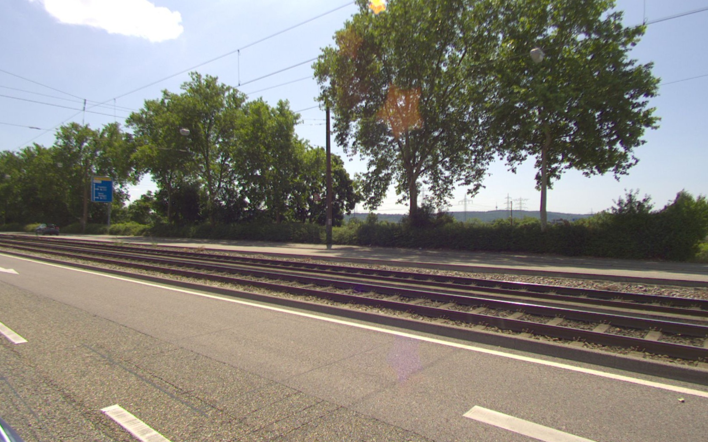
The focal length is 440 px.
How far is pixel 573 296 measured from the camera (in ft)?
28.8

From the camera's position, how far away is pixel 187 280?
12015mm

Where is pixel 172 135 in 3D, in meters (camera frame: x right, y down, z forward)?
(-18.07, -8.29, 43.38)

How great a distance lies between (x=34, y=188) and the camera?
76670 mm

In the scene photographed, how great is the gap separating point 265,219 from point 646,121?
3130 centimetres

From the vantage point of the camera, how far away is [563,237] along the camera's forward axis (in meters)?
23.7

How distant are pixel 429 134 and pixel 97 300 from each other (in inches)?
886

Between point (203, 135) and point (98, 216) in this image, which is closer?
point (203, 135)

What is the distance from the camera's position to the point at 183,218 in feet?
171

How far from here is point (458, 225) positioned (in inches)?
1138

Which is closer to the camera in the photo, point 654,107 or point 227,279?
point 227,279

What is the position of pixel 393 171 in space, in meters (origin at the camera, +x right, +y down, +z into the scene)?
(2.95, -3.62, 32.89)

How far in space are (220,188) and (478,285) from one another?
127ft

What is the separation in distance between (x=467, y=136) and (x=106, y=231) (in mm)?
53533

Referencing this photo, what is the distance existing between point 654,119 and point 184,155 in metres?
36.5

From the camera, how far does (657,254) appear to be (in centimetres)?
2126

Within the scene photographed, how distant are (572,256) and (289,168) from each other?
1078 inches

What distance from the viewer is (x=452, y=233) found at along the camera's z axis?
1100 inches

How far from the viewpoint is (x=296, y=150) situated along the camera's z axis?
39.6 m

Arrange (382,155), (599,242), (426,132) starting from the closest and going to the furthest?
(599,242) → (426,132) → (382,155)

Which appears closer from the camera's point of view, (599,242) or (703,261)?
(703,261)

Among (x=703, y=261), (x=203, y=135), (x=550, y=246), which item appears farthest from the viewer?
(x=203, y=135)

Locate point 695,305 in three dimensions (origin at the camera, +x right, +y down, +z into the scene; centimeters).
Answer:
(666, 159, 861)
